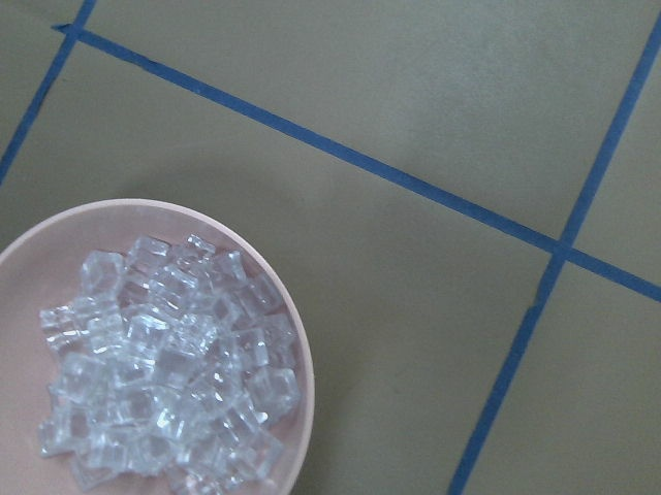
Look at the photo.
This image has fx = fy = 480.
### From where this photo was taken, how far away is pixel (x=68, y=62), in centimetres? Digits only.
37.4

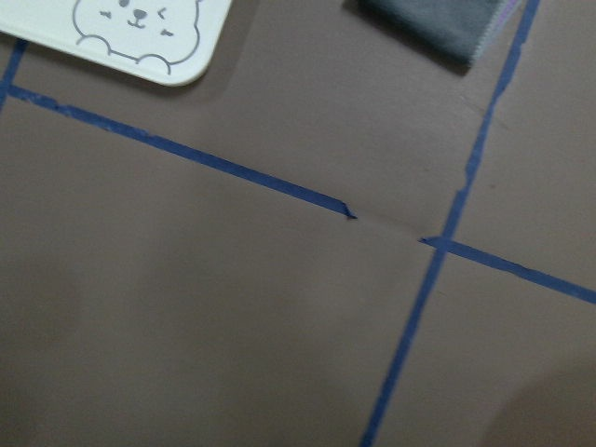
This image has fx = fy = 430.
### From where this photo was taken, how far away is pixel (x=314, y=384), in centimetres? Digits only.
34.6

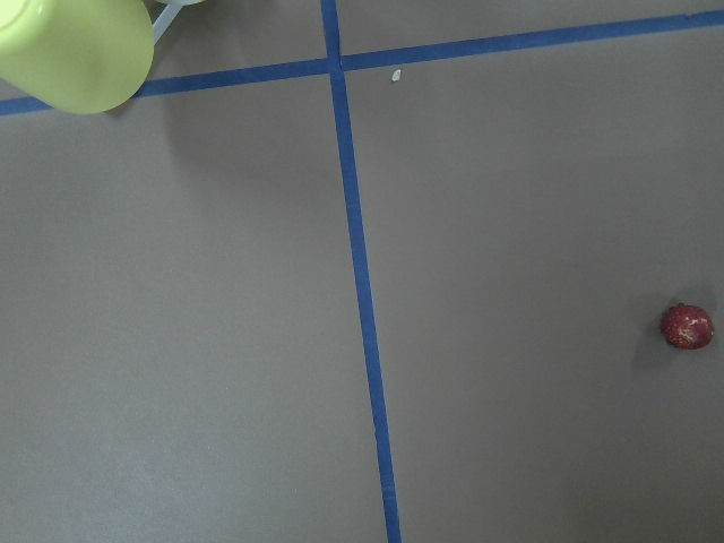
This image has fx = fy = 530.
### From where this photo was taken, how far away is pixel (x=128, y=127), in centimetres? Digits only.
35.2

